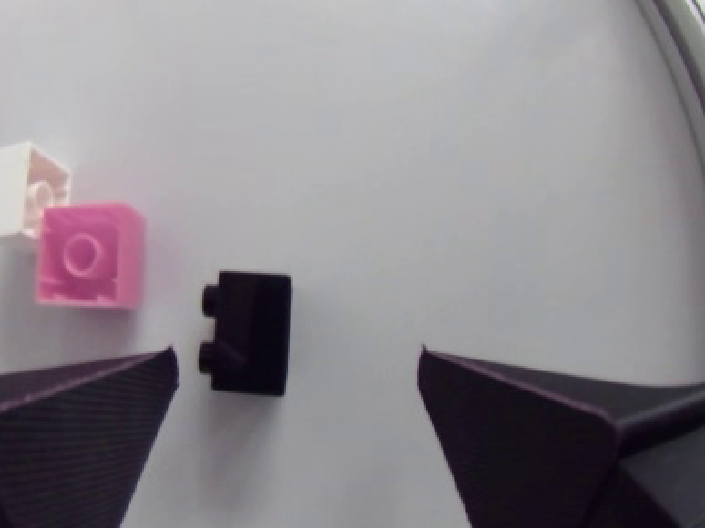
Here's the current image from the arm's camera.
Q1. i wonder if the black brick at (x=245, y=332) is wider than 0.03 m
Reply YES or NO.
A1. NO

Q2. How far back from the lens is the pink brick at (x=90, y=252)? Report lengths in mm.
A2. 119 mm

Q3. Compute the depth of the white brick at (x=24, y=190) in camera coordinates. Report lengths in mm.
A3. 110 mm

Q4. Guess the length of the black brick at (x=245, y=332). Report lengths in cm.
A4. 3.1 cm

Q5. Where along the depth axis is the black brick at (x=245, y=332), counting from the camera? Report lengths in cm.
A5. 10.4 cm

